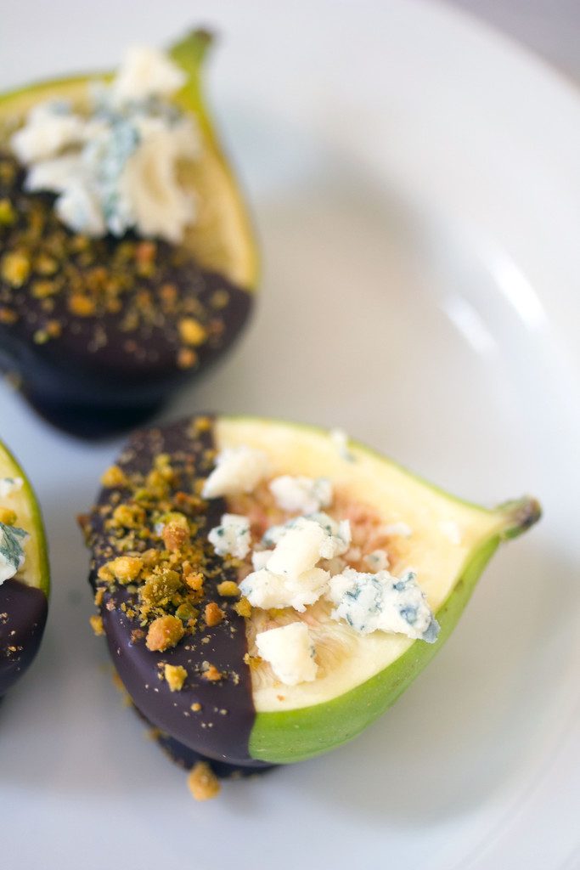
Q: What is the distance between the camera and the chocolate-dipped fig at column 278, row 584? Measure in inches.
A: About 6.6 in.
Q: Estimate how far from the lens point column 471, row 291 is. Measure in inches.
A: I'd say 9.0 in.
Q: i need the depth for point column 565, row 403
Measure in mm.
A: The depth is 216 mm.
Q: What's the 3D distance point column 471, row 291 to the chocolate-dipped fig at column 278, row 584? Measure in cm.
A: Just about 8.2 cm.
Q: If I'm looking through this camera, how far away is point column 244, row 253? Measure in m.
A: Close to 0.210 m.
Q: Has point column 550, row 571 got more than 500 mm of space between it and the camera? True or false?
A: false
